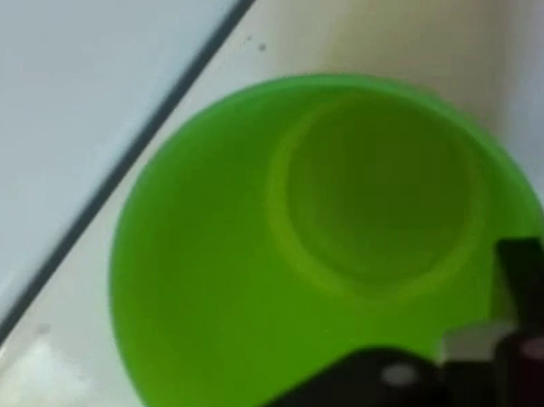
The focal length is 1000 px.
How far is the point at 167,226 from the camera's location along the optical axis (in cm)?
20.8

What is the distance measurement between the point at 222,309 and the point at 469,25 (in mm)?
94

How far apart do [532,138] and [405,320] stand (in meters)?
0.057

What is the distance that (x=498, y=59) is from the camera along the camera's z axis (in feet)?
0.813

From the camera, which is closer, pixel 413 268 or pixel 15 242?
pixel 413 268

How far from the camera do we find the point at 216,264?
0.224 meters

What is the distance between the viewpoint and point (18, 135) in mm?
271

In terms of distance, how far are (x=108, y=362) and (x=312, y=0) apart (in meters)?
0.115

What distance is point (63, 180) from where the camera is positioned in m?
0.273

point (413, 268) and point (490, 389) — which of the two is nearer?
point (490, 389)

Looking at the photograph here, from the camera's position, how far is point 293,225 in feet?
0.805

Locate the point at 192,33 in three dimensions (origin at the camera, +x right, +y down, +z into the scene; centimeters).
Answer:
(-2.0, -4.4, 26.0)

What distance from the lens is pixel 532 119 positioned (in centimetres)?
24.9

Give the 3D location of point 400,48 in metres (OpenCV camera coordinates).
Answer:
(0.033, -0.039, 0.252)

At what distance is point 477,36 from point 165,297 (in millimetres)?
103

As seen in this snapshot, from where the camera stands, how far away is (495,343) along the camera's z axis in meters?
0.126

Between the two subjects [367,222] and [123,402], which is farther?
[123,402]
